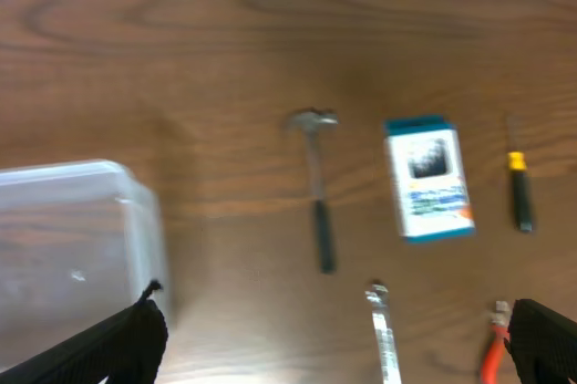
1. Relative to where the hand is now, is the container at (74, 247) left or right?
left
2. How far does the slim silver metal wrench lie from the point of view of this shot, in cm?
roughly 40.9 centimeters
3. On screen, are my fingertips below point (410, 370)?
no
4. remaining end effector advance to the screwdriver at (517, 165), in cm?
roughly 34.6 centimeters
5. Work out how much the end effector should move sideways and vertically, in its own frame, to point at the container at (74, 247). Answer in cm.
left by 27.2 centimeters, down by 13.1 centimeters
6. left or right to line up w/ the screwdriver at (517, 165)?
right
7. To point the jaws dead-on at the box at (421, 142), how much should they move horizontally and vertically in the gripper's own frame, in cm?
right by 9.9 centimeters, down by 4.3 centimeters
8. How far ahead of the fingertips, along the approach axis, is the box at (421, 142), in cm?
roughly 33.2 centimeters
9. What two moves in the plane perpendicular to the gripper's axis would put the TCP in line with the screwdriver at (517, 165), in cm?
right by 22.4 centimeters, down by 7.5 centimeters
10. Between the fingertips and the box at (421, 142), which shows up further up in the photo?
the box at (421, 142)
